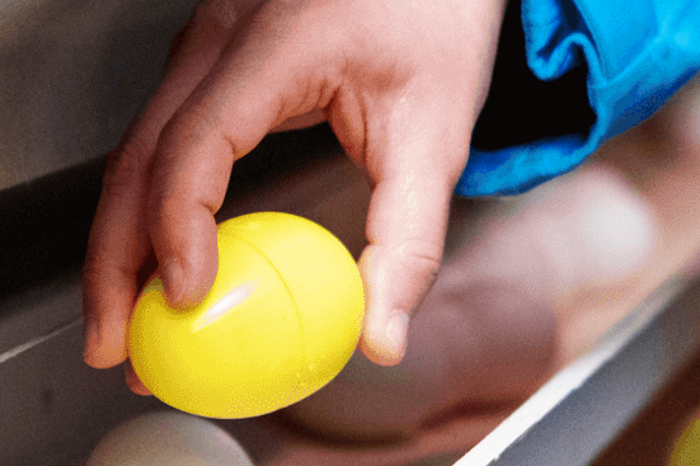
Question: How wide does the hand have to open to take the yellow plastic egg @ (253, 321), in cm?
Answer: Roughly 4.8 centimetres

Question: Report the depth value at the yellow plastic egg @ (253, 321). Report lengths in cm.
Answer: Roughly 61.7 centimetres

